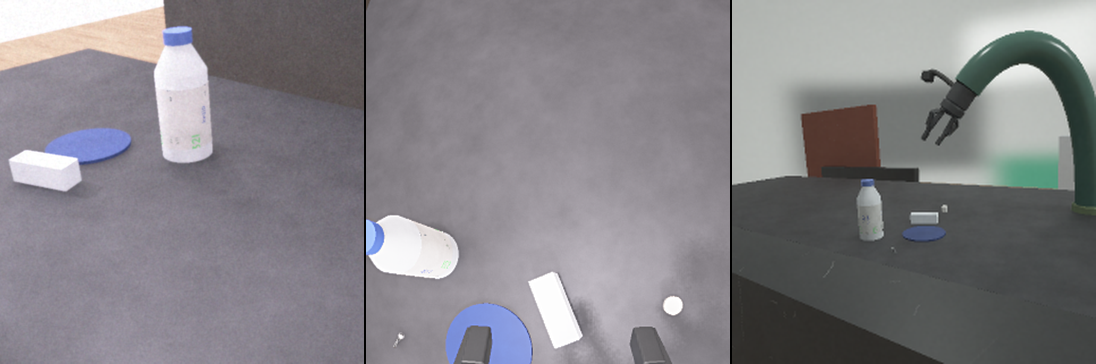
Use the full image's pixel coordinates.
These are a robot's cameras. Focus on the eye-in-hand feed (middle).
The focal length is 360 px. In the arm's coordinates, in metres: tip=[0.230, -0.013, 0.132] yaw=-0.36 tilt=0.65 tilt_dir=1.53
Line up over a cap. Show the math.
Cap: pixel (672, 305)
Spot straight below the gripper: (598, 312)
Gap right in the picture ≈ 0.076 m
Gap up in the picture ≈ 0.006 m
Picture right, in the arm's axes = (cos(yaw), sin(yaw)) = (cos(-0.36), sin(-0.36)) = (0.936, -0.352)
Picture up, in the arm's axes = (-sin(yaw), cos(yaw)) = (0.352, 0.936)
Move = gap right × picture right + gap up × picture up = 0.076 × (0.936, -0.352) + 0.006 × (0.352, 0.936) = (0.073, -0.021) m
New position = tip + move = (0.230, -0.013) + (0.073, -0.021) = (0.303, -0.034) m
Length of the move = √(0.073² + (-0.021)²) = 0.076 m
Lined up already (within 0.02 m)? 0.076 ≥ 0.02, so no
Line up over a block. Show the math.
Block: pixel (556, 310)
Spot straight below the gripper: (598, 312)
Gap right in the picture ≈ -0.039 m
Gap up in the picture ≈ 0.002 m
Picture right, in the arm's axes = (cos(yaw), sin(yaw)) = (cos(-0.36), sin(-0.36)) = (0.936, -0.352)
Picture up, in the arm's axes = (-sin(yaw), cos(yaw)) = (0.352, 0.936)
Move = gap right × picture right + gap up × picture up = -0.039 × (0.936, -0.352) + 0.002 × (0.352, 0.936) = (-0.036, 0.016) m
New position = tip + move = (0.230, -0.013) + (-0.036, 0.016) = (0.194, 0.003) m
Length of the move = √((-0.036)² + 0.016²) = 0.039 m
Lined up already (within 0.02 m)? 0.039 ≥ 0.02, so no
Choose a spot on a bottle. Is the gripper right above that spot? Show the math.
Bottle: pixel (406, 247)
Spot straight below the gripper: (598, 312)
Gap right in the picture ≈ -0.166 m
Gap up in the picture ≈ 0.055 m
Picture right, in the arm's axes = (cos(yaw), sin(yaw)) = (cos(-0.36), sin(-0.36)) = (0.936, -0.352)
Picture up, in the arm's axes = (-sin(yaw), cos(yaw)) = (0.352, 0.936)
Move = gap right × picture right + gap up × picture up = -0.166 × (0.936, -0.352) + 0.055 × (0.352, 0.936) = (-0.136, 0.110) m
New position = tip + move = (0.230, -0.013) + (-0.136, 0.110) = (0.094, 0.097) m
Length of the move = √((-0.136)² + 0.110²) = 0.175 m
Lined up (within 0.02 m)? 0.175 ≥ 0.02, so no
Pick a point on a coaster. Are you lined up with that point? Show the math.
Coaster: pixel (504, 346)
Spot straight below the gripper: (598, 312)
Gap right in the picture ≈ -0.100 m
Gap up in the picture ≈ -0.042 m
Picture right, in the arm's axes = (cos(yaw), sin(yaw)) = (cos(-0.36), sin(-0.36)) = (0.936, -0.352)
Picture up, in the arm's axes = (-sin(yaw), cos(yaw)) = (0.352, 0.936)
Move = gap right × picture right + gap up × picture up = -0.100 × (0.936, -0.352) + (-0.042) × (0.352, 0.936) = (-0.108, -0.004) m
New position = tip + move = (0.230, -0.013) + (-0.108, -0.004) = (0.122, -0.017) m
Length of the move = √((-0.108)² + (-0.004)²) = 0.108 m
Lined up (within 0.02 m)? 0.108 ≥ 0.02, so no
